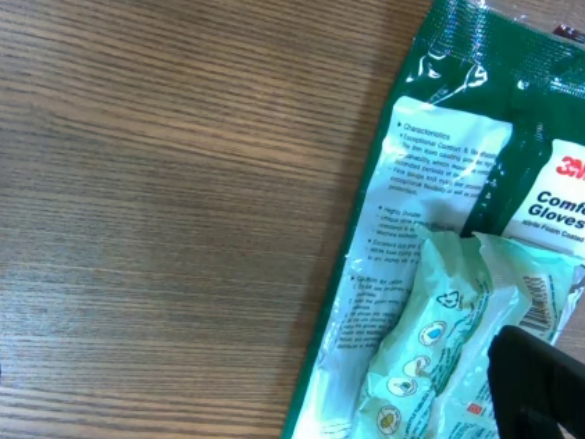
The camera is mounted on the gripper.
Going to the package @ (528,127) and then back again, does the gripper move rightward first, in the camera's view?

yes

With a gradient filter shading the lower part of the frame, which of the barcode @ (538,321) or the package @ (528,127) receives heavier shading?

the barcode

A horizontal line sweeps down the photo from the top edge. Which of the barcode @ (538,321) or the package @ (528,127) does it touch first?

the package

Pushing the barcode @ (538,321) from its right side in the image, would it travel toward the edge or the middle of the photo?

the middle

